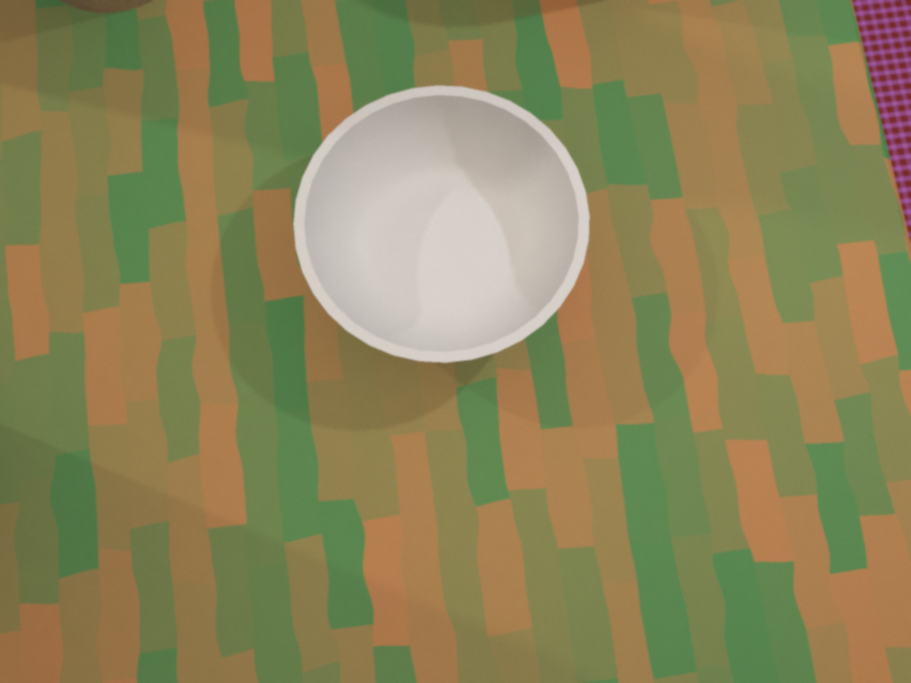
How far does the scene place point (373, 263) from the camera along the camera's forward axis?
0.377m

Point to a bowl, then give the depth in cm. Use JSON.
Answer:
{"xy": [441, 223], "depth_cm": 38.1}

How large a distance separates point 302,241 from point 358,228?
26mm

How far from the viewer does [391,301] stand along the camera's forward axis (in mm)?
373

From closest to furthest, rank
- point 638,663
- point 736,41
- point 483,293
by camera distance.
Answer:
point 638,663 → point 483,293 → point 736,41

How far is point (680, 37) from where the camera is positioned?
402 millimetres

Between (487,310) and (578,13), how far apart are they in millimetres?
106

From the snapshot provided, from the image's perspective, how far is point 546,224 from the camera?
1.224 ft

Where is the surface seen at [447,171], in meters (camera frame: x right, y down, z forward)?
(-0.002, -0.052, 0.384)

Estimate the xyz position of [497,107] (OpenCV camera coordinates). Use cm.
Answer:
(1.2, -6.8, 36.8)

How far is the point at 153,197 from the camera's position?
0.387 metres

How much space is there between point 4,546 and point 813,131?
271 millimetres

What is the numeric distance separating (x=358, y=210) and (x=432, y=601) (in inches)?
4.60

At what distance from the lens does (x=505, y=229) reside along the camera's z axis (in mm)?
380

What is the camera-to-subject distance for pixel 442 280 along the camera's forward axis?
376mm

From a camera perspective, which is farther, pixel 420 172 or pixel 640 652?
pixel 420 172

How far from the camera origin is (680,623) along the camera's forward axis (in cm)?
35.2

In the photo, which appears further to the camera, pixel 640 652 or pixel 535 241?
pixel 535 241
